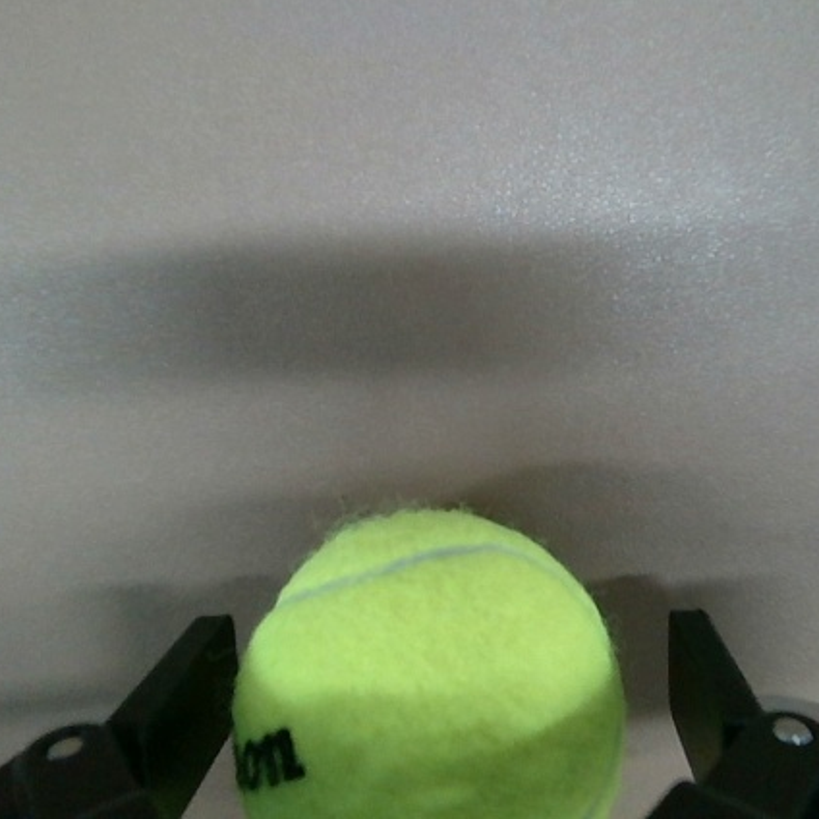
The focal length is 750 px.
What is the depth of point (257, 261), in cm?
15.7
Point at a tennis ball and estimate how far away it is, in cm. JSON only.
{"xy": [427, 675], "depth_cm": 10.8}
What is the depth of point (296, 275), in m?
0.157
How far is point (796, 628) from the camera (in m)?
0.165
